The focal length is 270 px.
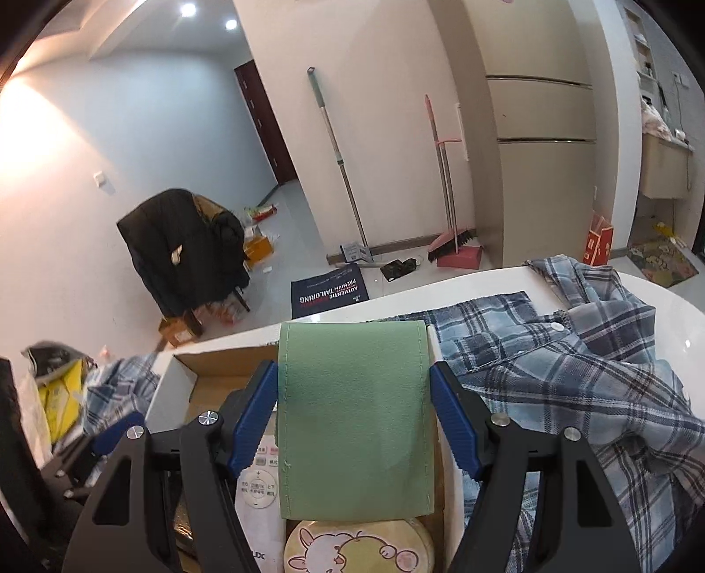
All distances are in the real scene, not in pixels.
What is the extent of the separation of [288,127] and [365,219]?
27.17 inches

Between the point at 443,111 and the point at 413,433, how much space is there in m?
1.46

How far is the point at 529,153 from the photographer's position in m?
0.77

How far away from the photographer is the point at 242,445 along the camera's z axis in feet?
0.22

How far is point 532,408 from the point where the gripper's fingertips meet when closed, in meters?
0.13

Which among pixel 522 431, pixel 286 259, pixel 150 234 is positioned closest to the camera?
pixel 522 431

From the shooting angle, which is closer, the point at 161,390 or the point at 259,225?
the point at 161,390

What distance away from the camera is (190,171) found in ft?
6.81

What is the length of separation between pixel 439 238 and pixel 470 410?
1375 mm

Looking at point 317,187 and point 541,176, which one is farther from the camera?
point 317,187

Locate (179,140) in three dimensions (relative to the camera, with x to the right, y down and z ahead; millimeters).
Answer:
(-1648, -1470, 1886)

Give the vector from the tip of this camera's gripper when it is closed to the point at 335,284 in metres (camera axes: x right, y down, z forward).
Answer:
(-0.091, -0.096, 1.435)

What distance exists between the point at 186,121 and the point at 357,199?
216.8 centimetres

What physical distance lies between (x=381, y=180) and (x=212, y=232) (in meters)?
0.92

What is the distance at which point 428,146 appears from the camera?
1221 millimetres

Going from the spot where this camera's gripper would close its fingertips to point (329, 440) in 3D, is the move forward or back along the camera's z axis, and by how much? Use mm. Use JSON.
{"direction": "back", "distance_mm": 25}

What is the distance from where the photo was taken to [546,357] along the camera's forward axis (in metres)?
0.15

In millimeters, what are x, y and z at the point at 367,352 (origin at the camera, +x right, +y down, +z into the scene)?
(7, 27, 121)

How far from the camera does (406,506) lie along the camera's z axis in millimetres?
90

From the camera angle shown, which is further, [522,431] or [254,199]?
[254,199]

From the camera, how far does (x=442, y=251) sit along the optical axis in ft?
4.59

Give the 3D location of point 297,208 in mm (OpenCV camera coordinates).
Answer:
(-602, -952, 2856)

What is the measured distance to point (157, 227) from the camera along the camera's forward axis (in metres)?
1.05

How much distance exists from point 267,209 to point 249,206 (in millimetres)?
311

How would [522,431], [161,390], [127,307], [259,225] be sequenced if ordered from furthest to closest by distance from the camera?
1. [259,225]
2. [127,307]
3. [161,390]
4. [522,431]

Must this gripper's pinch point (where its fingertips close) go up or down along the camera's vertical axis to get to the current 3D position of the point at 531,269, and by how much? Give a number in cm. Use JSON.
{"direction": "up", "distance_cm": 6.4}

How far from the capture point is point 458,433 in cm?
7.4
